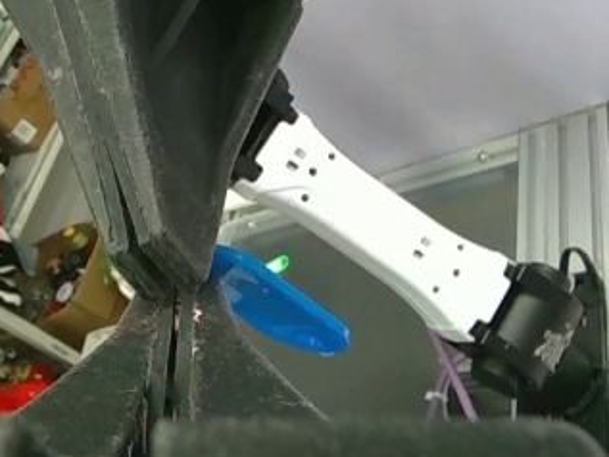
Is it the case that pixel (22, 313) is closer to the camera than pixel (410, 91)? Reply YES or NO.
NO
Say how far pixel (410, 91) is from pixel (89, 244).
approximately 65in
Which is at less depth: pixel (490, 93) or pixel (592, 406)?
pixel (592, 406)
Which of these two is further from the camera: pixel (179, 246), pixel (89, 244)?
pixel (89, 244)
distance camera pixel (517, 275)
approximately 22in
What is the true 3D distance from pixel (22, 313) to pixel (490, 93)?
approximately 67in
